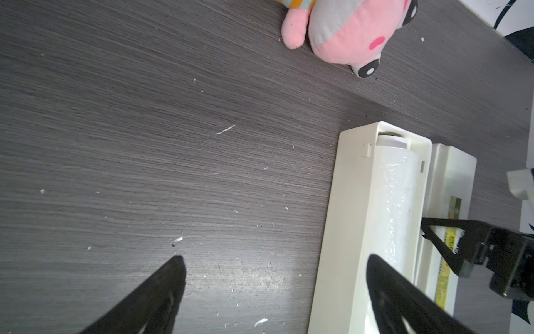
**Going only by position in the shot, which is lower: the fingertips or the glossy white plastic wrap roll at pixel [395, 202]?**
the fingertips

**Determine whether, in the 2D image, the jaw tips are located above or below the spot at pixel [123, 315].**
above

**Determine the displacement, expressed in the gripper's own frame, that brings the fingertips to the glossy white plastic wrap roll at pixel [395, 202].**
right 143 mm; down 47 mm; forward 107 mm

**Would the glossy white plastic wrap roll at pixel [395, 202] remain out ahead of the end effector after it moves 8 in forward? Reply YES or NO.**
NO

